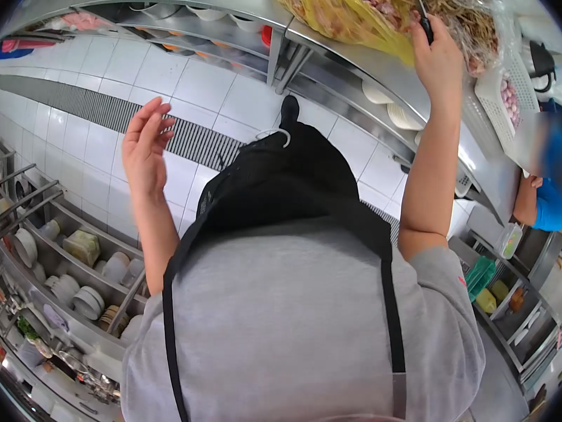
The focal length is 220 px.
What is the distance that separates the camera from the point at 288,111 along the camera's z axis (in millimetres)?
1036

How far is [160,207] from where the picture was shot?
265 millimetres

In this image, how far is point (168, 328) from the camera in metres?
0.14

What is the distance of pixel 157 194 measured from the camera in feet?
0.83

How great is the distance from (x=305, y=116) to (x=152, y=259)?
1035 millimetres

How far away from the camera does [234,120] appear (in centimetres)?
107.0

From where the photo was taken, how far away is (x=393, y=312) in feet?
0.42

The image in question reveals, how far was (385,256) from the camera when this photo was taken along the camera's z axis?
165 mm

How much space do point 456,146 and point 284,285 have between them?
250 mm

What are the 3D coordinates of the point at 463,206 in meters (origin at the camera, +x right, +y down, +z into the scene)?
(1.639, -0.033, 1.425)

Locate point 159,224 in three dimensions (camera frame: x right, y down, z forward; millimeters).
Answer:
(-167, 19, 264)

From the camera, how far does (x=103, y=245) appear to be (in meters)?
1.03

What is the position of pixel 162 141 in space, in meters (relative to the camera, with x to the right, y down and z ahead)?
(-0.167, -0.098, 0.262)

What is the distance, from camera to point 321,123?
1094mm
